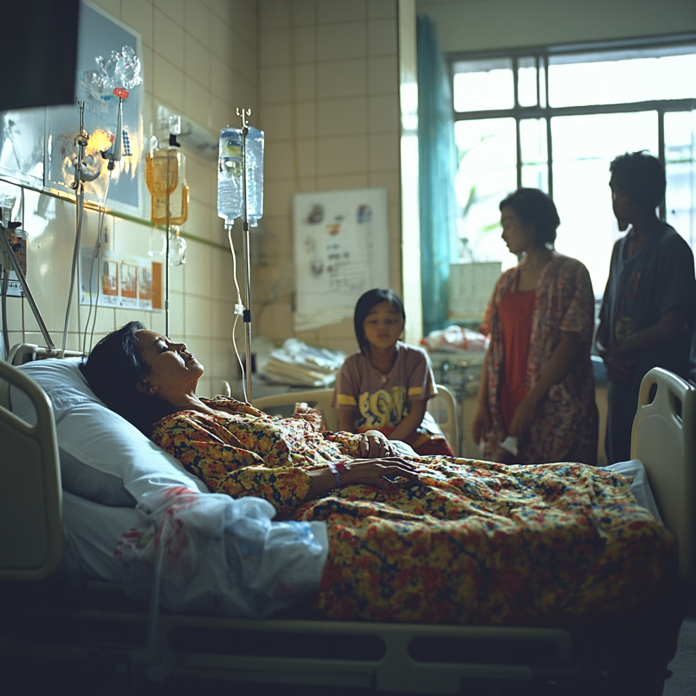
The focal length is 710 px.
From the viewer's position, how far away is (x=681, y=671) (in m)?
1.92

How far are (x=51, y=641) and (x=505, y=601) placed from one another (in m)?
0.96

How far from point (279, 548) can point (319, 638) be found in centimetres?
23

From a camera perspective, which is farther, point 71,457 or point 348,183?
point 348,183

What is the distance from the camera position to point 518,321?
288cm

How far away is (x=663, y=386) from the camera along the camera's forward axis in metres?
1.78

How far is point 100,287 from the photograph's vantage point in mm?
2582

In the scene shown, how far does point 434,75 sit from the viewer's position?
477 centimetres

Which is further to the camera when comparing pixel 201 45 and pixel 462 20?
pixel 462 20

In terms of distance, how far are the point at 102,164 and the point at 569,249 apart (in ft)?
10.8

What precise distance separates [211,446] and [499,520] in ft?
2.38

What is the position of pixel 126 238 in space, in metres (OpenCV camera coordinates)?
(-0.86, -0.42, 2.75)

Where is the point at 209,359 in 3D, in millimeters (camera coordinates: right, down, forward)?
(-683, 55, 3492)

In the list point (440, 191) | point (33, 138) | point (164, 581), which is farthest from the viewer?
point (440, 191)

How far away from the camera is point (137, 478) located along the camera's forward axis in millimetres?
1525

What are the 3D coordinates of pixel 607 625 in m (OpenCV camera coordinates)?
(0.49, 0.53, 1.35)

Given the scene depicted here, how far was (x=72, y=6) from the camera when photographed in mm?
1581

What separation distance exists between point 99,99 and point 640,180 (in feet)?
6.60

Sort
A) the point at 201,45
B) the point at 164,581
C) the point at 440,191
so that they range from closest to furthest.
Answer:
the point at 164,581 → the point at 201,45 → the point at 440,191

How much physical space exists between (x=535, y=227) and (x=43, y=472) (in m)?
2.07

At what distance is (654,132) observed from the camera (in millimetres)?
4781

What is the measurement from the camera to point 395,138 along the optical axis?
3.92 meters

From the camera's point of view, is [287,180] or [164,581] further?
[287,180]
